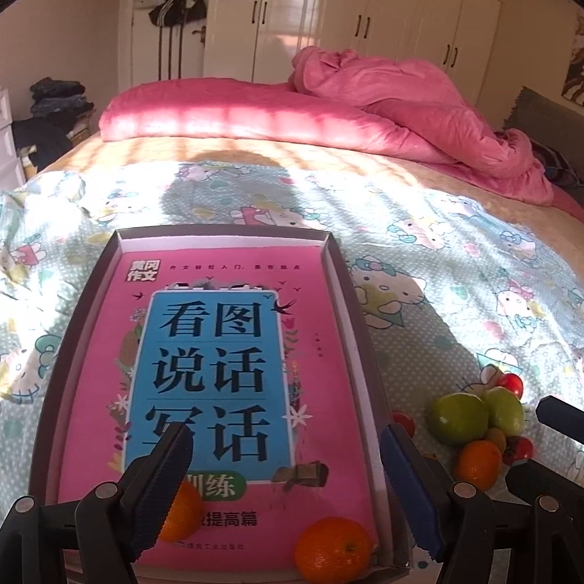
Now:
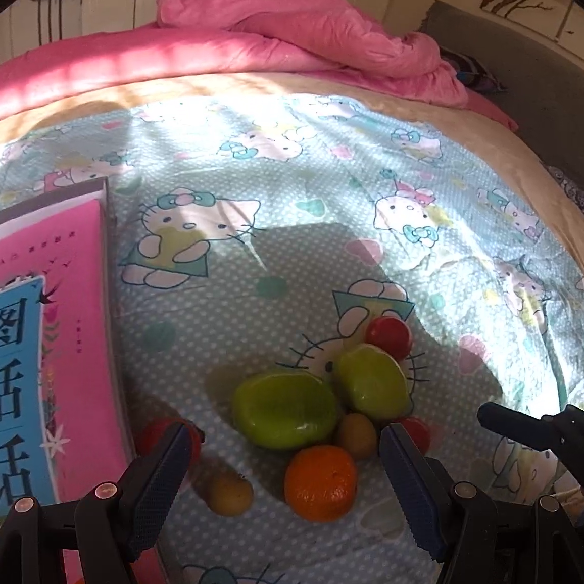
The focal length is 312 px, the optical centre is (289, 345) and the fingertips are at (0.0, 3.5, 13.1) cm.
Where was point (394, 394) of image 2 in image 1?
[517, 418]
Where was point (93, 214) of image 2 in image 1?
[317, 258]
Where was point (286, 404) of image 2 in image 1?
[464, 412]
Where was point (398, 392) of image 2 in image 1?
[520, 418]
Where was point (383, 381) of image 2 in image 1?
[512, 410]
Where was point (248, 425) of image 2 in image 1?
[441, 423]
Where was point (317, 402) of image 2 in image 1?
[480, 415]
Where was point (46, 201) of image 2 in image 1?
[263, 232]
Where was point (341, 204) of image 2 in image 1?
[476, 293]
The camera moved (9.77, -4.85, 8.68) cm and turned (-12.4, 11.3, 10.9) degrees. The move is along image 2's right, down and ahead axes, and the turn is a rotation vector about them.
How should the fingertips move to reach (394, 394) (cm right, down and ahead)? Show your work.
Match in image 1: (517, 418)
Lens distortion: too large to triangulate
Estimated depth ≈ 16.4 cm
Right of the camera ≈ 5.8 cm
Down from the camera ≈ 2.7 cm
From the fingertips = (right, down, depth) - fingertips = (5.8, 2.7, 16.4) - (0.0, 3.5, 13.1) = (5.8, -0.8, 3.3) cm
Would the fingertips close on that exact spot? no
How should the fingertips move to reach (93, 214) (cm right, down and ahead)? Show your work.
Match in image 1: (317, 258)
Lens distortion: too large to triangulate
Estimated depth ≈ 19.4 cm
Right of the camera ≈ -15.3 cm
Down from the camera ≈ -10.2 cm
From the fingertips = (right, down, depth) - fingertips = (-15.3, -10.2, 19.4) - (0.0, 3.5, 13.1) = (-15.3, -13.7, 6.3) cm
Would the fingertips close on that exact spot? no
